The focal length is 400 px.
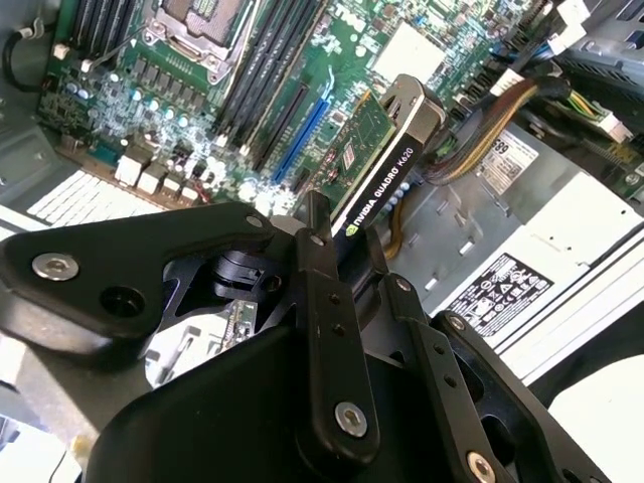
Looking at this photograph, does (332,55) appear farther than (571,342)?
No

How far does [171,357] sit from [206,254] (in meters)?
0.49

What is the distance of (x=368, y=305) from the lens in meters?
0.12

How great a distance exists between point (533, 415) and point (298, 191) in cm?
31.9

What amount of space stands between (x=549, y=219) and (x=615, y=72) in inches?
4.28

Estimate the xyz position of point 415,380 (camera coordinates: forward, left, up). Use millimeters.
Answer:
(84, -20, -30)

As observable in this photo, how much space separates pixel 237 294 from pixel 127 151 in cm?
29.3

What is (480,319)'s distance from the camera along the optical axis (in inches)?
11.42

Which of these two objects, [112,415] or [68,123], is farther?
[68,123]

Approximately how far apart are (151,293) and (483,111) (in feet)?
1.05

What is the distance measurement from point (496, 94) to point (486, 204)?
0.09 m

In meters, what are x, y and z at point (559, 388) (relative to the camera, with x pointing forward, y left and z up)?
(0.893, -0.542, -0.336)

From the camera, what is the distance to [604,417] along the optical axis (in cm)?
83.2

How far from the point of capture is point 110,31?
12.28 inches

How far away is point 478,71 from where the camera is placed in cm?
33.5

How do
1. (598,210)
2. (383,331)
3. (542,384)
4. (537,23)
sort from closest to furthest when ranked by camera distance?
(383,331), (598,210), (537,23), (542,384)

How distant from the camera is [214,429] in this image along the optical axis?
0.06 meters

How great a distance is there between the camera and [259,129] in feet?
1.16

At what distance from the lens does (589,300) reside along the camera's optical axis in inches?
20.27

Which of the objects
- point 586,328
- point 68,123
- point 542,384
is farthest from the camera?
point 542,384

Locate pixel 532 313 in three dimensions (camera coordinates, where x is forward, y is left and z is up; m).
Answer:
(0.288, -0.154, -0.053)

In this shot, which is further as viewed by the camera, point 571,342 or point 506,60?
point 571,342

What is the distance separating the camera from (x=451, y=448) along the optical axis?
0.07 metres
